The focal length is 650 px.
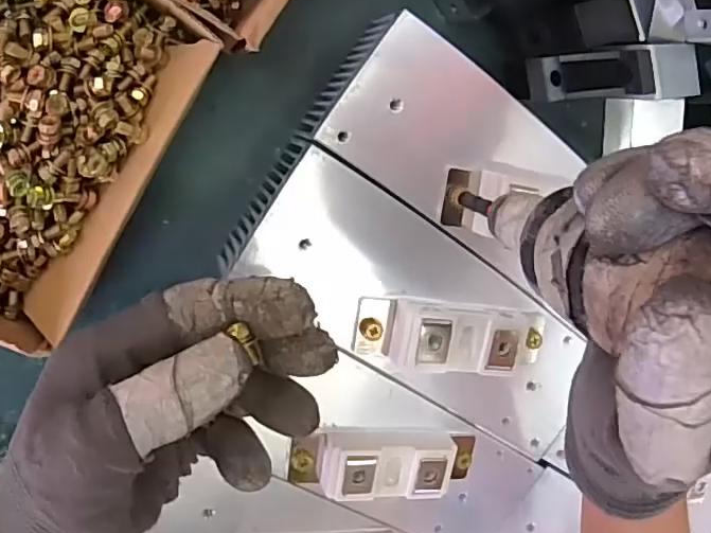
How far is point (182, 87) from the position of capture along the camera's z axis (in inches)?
9.14

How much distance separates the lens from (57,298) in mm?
241

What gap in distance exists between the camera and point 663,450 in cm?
11.5

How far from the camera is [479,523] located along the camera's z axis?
1.078 ft

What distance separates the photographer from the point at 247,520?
0.30 meters

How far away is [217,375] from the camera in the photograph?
18.3 cm

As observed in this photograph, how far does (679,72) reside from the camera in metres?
0.27

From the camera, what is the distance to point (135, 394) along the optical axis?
17.3 centimetres

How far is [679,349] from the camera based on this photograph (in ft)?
0.36
